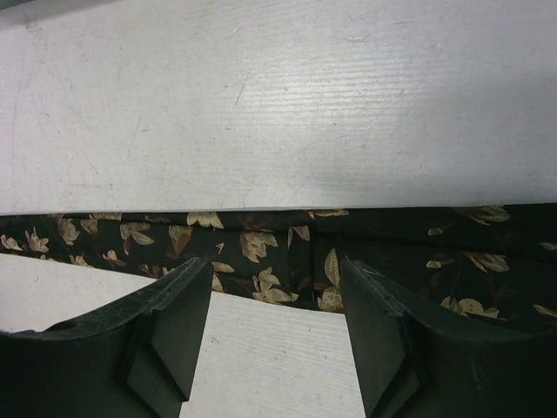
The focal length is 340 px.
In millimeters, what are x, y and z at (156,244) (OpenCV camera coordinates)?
(-87, 26, 248)

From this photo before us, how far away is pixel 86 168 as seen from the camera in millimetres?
274

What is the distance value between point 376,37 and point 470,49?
0.144 ft

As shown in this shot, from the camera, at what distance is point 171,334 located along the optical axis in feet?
0.317

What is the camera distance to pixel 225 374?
0.892 feet

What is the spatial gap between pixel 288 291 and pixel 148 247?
0.111 meters

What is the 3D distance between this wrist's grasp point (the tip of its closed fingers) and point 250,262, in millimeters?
72

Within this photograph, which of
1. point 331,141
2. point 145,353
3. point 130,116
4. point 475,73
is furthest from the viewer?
point 130,116

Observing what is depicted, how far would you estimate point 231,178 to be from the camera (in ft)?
0.737

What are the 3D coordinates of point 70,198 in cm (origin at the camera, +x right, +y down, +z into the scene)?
(-17.7, -0.8, 29.1)

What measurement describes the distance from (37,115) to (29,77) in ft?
0.096

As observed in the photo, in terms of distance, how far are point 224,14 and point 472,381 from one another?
0.694ft

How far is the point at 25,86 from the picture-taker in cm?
27.8

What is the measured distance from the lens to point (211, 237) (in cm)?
22.8

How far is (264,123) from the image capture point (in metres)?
0.206

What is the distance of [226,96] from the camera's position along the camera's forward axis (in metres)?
0.211

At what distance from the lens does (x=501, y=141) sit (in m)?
0.162

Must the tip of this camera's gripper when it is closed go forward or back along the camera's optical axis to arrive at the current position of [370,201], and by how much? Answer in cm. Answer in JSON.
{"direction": "forward", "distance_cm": 4.4}

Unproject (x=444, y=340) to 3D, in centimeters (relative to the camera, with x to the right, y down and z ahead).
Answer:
(3.0, 2.3, 6.0)

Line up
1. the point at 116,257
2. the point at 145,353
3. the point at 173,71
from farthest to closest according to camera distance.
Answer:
the point at 116,257
the point at 173,71
the point at 145,353

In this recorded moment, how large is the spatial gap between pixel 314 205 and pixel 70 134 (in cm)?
20.7

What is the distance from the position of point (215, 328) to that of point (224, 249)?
7.8 cm

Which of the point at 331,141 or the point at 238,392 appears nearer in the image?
the point at 331,141

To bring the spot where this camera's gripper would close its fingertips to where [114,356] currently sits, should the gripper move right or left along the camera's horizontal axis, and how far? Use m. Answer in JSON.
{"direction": "left", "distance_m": 0.028}

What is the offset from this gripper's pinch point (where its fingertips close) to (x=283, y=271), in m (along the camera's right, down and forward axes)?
(0.007, 0.019, 0.057)

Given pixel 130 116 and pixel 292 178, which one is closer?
pixel 292 178

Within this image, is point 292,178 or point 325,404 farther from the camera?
point 325,404
